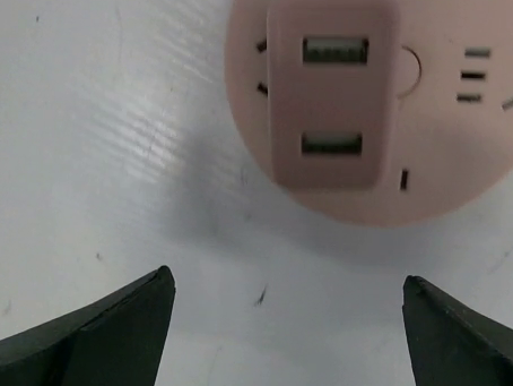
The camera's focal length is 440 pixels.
To put a marker next to the round pink power socket at (484,41) on the side nearest the plug at (333,34), should it go on the left or right of the round pink power socket at (484,41) in the photo? left
Which side of the round pink power socket at (484,41) needs a block so the plug at (333,34) can't slide sideways into it, right or left, from the camera's view? left
